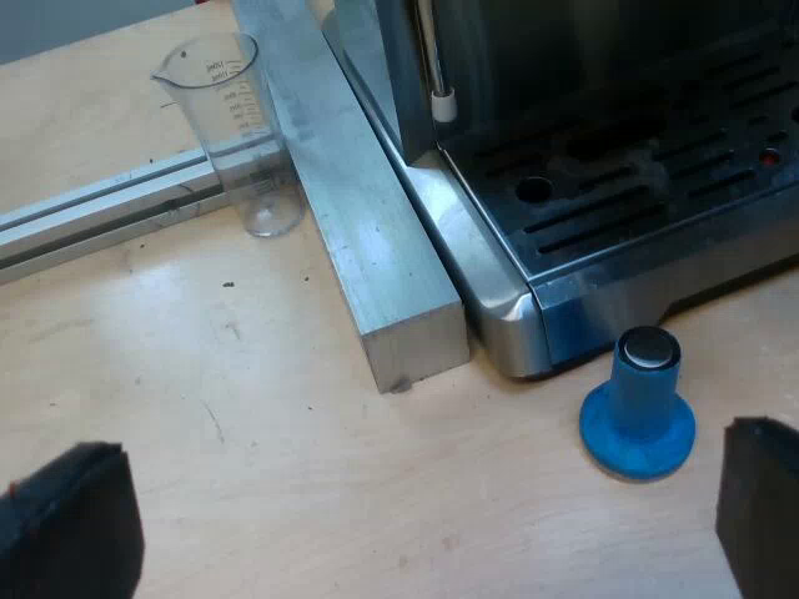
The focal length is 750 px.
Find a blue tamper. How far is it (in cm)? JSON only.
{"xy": [637, 423], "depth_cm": 32.2}
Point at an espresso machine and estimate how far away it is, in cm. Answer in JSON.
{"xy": [592, 152], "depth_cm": 39.8}
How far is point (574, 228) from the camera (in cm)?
36.3
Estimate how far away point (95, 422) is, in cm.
40.5
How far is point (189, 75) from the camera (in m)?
0.417
